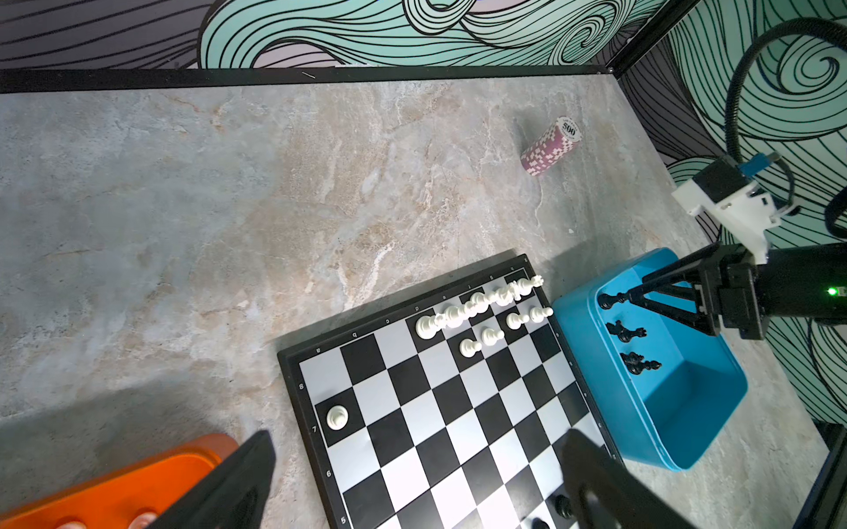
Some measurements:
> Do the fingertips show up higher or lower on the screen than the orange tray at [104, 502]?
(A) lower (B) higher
B
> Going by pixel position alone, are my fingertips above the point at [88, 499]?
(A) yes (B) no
A
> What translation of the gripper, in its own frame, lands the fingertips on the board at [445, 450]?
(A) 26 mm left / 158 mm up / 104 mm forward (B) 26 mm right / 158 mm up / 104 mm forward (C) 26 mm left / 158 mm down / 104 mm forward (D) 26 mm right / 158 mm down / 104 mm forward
D
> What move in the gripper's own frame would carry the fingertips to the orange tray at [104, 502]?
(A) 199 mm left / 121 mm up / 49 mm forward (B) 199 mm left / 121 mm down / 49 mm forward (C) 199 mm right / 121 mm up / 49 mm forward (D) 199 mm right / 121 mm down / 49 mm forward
B
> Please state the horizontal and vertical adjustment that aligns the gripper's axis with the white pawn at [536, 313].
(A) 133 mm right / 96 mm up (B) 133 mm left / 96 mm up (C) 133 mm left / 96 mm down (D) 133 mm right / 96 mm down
D
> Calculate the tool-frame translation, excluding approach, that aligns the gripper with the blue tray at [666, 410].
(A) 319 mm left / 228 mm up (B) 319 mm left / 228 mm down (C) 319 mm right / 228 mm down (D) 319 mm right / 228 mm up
C
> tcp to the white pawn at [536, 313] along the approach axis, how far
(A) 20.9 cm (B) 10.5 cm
A
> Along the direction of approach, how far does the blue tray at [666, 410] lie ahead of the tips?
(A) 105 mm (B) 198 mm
B
